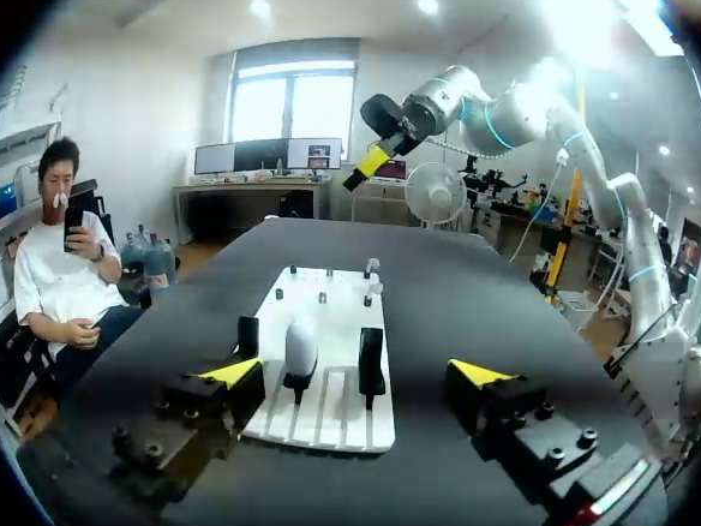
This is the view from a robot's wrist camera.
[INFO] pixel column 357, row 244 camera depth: 0.6 meters
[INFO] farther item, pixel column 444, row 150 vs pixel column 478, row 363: pixel column 444, row 150
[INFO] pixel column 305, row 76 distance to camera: 2.4 meters
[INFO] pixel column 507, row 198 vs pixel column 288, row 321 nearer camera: pixel column 288, row 321
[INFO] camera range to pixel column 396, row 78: 2.3 meters
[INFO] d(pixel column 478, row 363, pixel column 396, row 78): 3.1 meters
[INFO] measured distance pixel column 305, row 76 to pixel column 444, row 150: 1.9 meters
